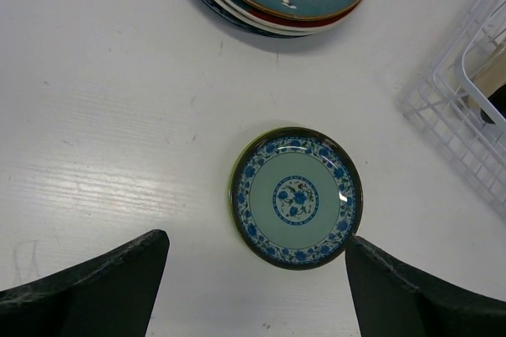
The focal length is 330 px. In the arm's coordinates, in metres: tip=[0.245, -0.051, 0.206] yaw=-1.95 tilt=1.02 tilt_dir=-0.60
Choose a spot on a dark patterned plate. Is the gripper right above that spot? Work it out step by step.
Dark patterned plate: pixel (296, 190)
Spot straight below the gripper: (200, 237)
Error right in the image ≈ 0.101 m
Error up in the image ≈ 0.052 m
Image right, in the arm's axes = (cos(yaw), sin(yaw)) = (cos(-1.95), sin(-1.95)) = (-0.370, -0.929)
Image up, in the arm's axes = (-sin(yaw), cos(yaw)) = (0.929, -0.370)
Move = error right × image right + error up × image up = 0.101 × (-0.370, -0.929) + 0.052 × (0.929, -0.370) = (0.011, -0.113) m
New position = tip + move = (0.245, -0.051) + (0.011, -0.113) = (0.256, -0.164) m
Length of the move = √(0.011² + (-0.113)²) = 0.114 m
Lined up (within 0.02 m)? 0.114 ≥ 0.02, so no
